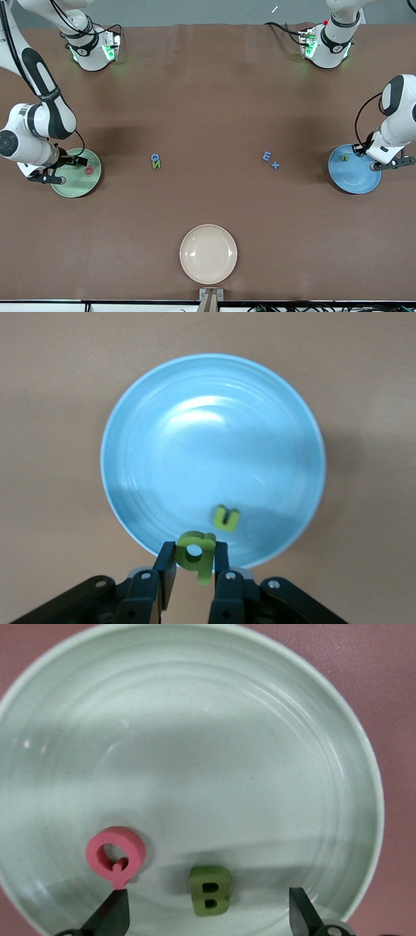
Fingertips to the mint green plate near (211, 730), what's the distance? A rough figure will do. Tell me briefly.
Measured at the fingertips, my distance to the mint green plate near (211, 730) is 10 cm.
